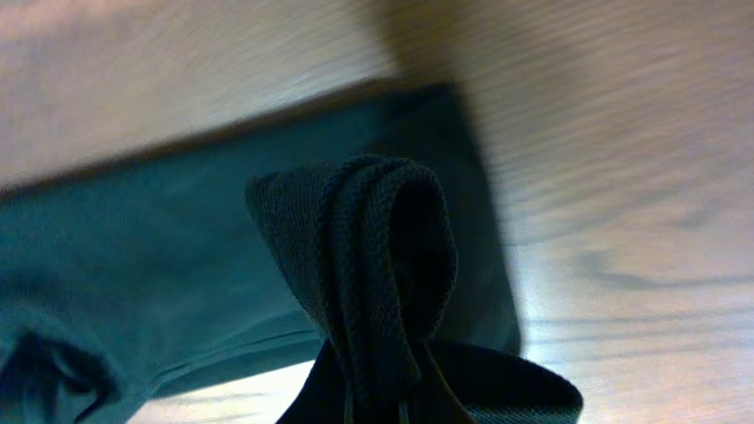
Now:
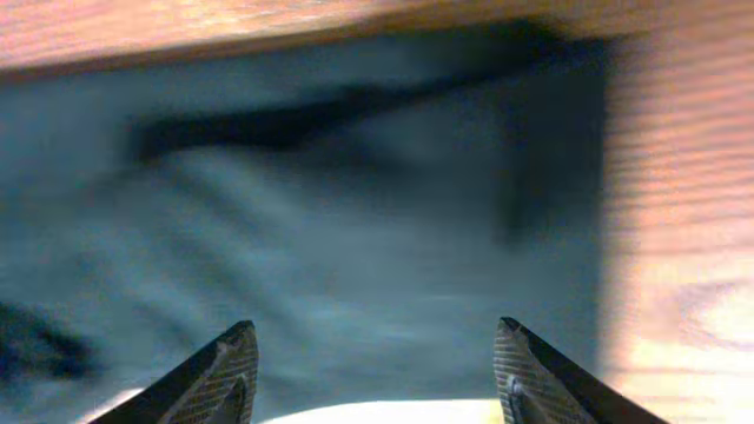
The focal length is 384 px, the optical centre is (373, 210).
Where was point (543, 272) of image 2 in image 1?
hidden
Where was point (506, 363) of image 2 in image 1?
on the gripper
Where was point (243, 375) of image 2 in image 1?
on the gripper
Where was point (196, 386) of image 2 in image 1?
on the gripper
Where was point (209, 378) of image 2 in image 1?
on the gripper
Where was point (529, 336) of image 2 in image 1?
on the gripper
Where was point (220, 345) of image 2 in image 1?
on the gripper
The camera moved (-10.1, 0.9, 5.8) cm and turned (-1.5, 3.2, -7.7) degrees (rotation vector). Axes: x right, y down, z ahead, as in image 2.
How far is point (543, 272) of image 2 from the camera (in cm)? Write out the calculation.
In image 1: hidden, so can't triangulate
Depth ≈ 16.6 cm
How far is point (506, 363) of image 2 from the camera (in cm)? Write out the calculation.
In image 1: it moves with the camera, so can't triangulate
Depth ≈ 8.5 cm
